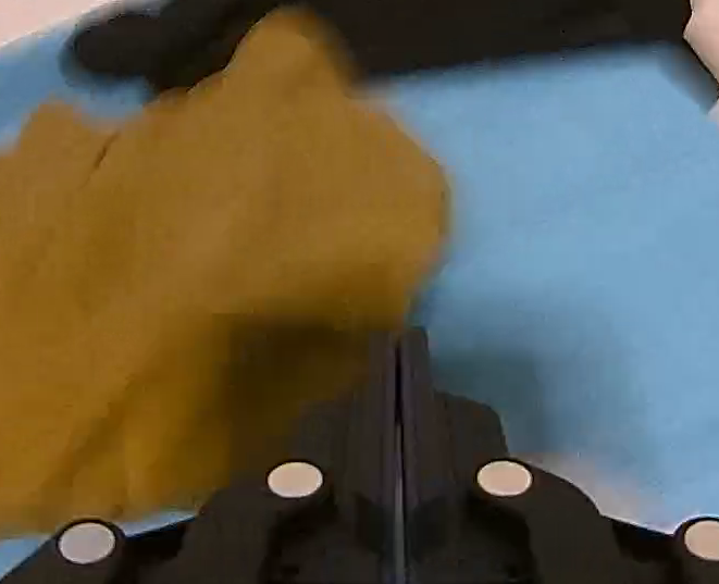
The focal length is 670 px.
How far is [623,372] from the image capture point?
6.55 inches

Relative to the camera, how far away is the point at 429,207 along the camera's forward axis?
205 millimetres

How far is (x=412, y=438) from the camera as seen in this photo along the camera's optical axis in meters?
0.088

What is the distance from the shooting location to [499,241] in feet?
0.703

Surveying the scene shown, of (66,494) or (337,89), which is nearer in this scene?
(66,494)

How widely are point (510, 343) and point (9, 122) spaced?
0.469 m

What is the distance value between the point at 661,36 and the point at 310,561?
30.8 cm

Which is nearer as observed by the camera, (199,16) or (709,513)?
(709,513)

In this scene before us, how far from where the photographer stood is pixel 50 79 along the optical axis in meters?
0.471

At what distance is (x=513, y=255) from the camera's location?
209 mm

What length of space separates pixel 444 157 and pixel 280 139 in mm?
67

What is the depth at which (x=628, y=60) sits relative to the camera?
0.273m

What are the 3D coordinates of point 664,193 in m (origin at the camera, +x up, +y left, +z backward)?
(0.031, -0.101, -0.207)

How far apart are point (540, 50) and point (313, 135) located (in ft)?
0.402

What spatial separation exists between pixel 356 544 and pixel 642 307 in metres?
0.133

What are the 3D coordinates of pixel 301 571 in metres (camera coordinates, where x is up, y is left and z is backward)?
(-0.032, 0.007, -0.072)

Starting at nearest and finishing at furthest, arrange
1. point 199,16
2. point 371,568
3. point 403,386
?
point 371,568 → point 403,386 → point 199,16

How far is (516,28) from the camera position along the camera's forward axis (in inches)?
11.32

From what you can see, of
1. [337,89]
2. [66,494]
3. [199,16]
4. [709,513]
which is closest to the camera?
[709,513]

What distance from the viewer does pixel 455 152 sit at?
26.1 centimetres

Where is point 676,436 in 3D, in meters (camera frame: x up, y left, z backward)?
(-0.037, -0.075, -0.149)

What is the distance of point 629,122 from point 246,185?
146 mm

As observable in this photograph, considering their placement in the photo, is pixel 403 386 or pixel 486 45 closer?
pixel 403 386
